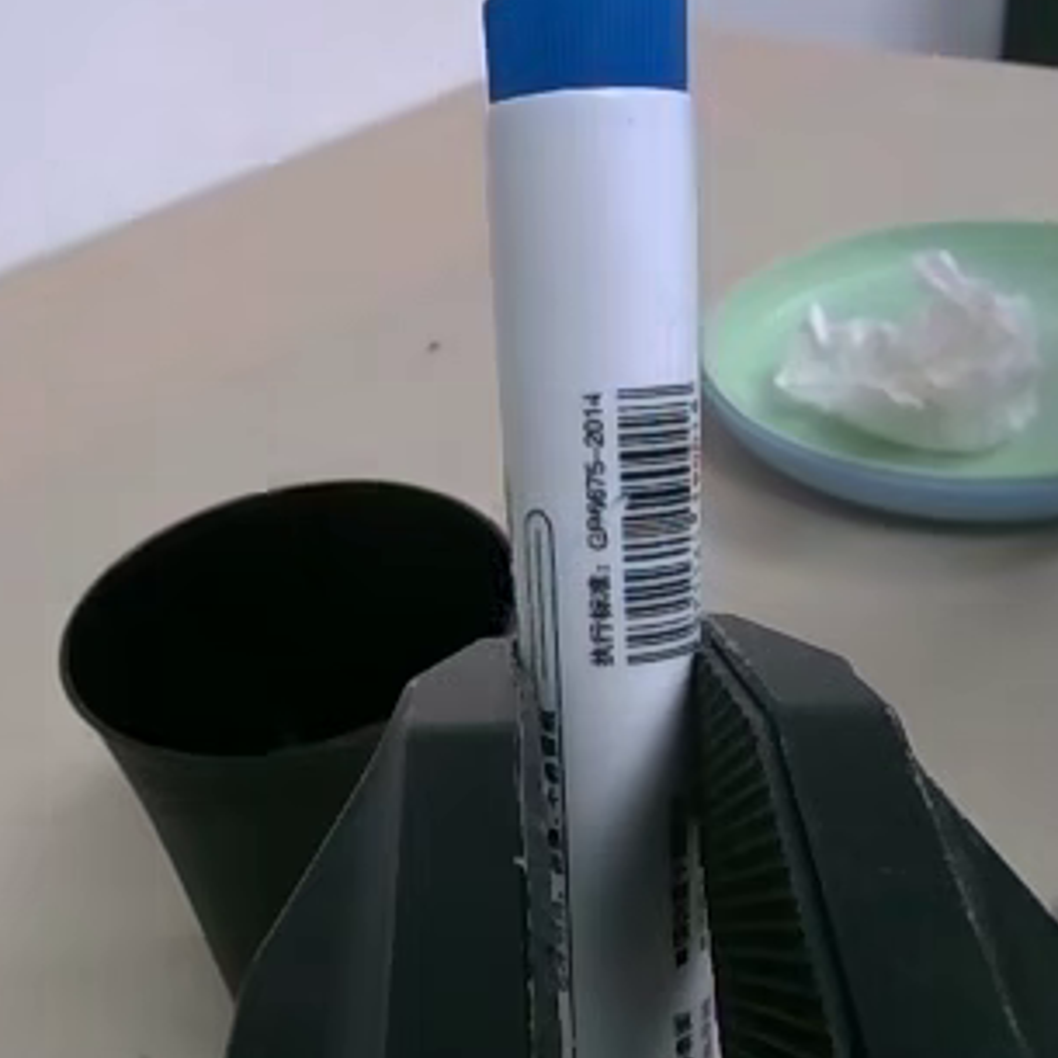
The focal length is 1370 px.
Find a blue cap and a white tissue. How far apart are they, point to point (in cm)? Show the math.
Blue cap: pixel (584, 29), depth ≈ 8.4 cm
White tissue: pixel (948, 376), depth ≈ 46.2 cm
Difference across the image ≈ 15.2 cm
Depth difference = 46.2 − 8.4 = 37.8 cm
Total distance = √(difference across the image² + depth difference²) = √(15.2² + 37.8²) = 40.7 cm
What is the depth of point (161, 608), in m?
0.295
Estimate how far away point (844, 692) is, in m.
0.081
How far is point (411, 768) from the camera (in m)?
0.074
